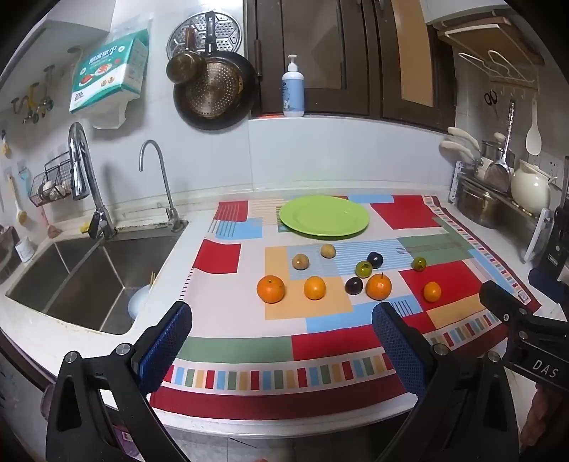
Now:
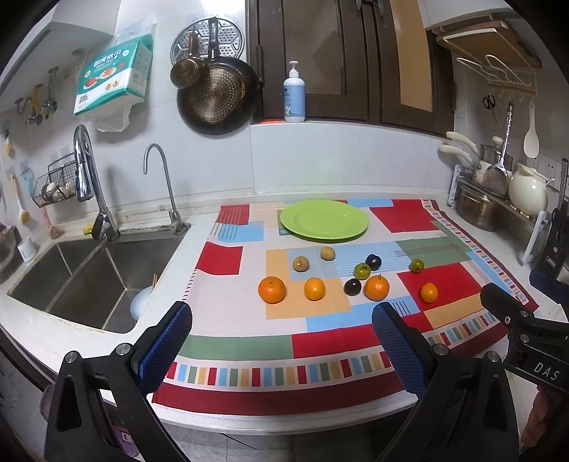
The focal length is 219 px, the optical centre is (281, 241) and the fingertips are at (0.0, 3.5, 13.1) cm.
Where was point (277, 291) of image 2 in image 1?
[276, 291]
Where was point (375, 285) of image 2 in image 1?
[377, 284]
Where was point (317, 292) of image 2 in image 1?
[317, 291]
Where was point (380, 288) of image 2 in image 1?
[382, 287]
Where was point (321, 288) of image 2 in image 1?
[322, 287]
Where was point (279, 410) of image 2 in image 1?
[279, 414]
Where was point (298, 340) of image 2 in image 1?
[298, 341]
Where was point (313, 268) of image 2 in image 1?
[313, 266]
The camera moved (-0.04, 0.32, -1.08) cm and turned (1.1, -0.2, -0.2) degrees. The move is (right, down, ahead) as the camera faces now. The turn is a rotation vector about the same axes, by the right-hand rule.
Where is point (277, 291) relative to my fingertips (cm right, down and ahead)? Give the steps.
Match in image 1: (276, 291)
Lens distortion: small
Without the rotation = (276, 291) rotated by (-1.1, 0.2, 0.2) degrees = (277, 295)
Disparity in y = 295 - 291 = 4 px, too small to triangulate
Depth by eye ≈ 31.0 cm
Right of the camera ≈ -0.7 cm
Down from the camera ≈ 7.3 cm
Offset = (right, down, depth) - fingertips = (-0.7, 7.3, 31.0) - (0.0, 3.5, 13.1) = (-0.7, 3.8, 17.9) cm
Between the fingers? no
